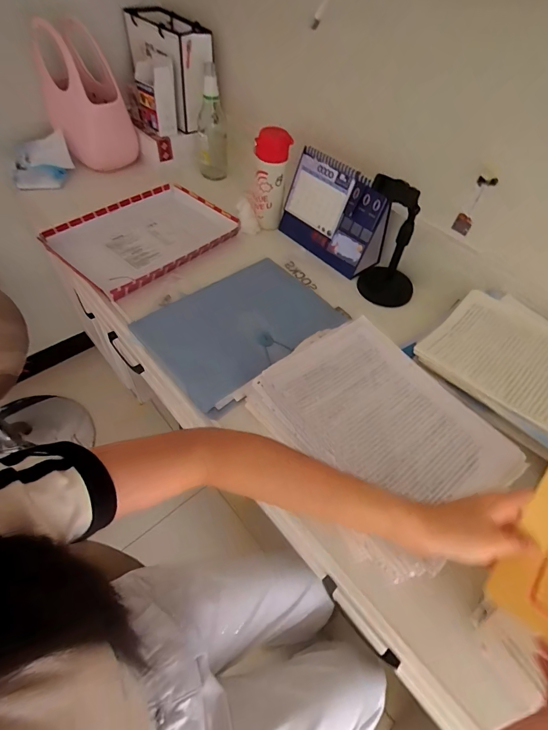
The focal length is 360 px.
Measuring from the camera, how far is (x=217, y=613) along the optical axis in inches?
22.11

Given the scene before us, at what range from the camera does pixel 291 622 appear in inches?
23.82

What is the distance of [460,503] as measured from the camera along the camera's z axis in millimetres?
311

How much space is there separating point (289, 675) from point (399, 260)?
28.56 inches

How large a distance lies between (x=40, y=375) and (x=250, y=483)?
4.299ft

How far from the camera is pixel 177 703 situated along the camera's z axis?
44.4 cm

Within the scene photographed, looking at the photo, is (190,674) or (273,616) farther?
(273,616)

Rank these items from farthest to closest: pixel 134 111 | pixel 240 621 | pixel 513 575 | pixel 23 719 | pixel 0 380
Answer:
pixel 134 111
pixel 0 380
pixel 240 621
pixel 513 575
pixel 23 719

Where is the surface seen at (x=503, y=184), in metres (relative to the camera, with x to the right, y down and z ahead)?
(0.361, -0.284, 0.569)

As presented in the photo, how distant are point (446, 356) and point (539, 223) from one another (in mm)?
248

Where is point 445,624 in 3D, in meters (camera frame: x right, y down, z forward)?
(0.189, 0.287, 0.400)

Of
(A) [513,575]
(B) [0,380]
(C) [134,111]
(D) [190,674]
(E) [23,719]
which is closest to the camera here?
(E) [23,719]

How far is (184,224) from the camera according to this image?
811 millimetres

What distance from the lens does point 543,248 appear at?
1.861 ft

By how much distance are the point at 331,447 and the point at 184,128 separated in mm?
872

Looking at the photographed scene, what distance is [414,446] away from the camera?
0.457 metres

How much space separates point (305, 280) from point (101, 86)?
0.637 m

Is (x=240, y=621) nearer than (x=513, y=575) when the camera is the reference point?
No

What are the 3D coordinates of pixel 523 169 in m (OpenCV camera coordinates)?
(0.372, -0.292, 0.540)

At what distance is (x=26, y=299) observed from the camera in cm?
113.4

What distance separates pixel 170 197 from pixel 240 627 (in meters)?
0.858

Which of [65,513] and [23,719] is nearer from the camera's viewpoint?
[23,719]

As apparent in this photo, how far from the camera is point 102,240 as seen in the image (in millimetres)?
747
